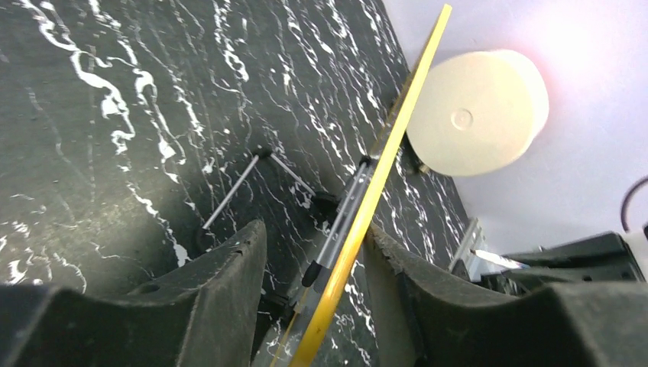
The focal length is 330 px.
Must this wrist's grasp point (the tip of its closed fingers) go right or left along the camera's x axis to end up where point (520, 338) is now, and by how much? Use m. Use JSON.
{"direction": "right", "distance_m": 0.024}

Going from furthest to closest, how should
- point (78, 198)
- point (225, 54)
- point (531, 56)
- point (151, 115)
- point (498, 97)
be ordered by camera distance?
point (531, 56), point (498, 97), point (225, 54), point (151, 115), point (78, 198)

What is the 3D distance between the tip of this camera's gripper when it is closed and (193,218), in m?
0.23

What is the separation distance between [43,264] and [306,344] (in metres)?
0.24

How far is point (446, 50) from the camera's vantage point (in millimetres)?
796

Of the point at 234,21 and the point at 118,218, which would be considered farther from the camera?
the point at 234,21

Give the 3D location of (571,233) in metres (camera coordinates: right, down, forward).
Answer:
(0.623, 0.115, 0.802)

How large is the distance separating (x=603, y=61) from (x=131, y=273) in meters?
0.87

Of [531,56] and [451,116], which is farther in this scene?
[531,56]

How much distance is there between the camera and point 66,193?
0.27 m

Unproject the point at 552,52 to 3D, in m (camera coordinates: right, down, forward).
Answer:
(0.490, -0.281, 0.681)

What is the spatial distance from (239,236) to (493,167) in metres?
0.61

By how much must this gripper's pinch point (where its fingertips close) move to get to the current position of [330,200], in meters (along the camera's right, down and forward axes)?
(0.021, 0.003, 0.338)

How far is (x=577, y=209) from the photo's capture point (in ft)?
2.53

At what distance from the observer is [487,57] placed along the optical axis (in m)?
0.57

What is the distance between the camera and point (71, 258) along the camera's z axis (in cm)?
26.1

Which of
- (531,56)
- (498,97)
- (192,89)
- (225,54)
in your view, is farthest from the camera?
(531,56)

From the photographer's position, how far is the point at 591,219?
76.3cm

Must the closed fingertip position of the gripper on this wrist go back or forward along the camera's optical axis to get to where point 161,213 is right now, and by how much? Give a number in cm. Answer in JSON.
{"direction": "forward", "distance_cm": 17.1}

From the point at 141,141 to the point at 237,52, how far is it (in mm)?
188

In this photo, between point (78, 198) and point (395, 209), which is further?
point (395, 209)

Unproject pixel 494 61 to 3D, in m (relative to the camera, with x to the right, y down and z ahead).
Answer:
(0.304, -0.215, 0.562)

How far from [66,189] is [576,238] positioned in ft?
3.29

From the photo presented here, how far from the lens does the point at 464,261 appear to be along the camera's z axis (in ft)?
2.64

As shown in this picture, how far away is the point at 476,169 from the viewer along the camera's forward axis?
2.090 ft

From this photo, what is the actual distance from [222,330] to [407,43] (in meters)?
0.87

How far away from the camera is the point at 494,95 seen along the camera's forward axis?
580 mm
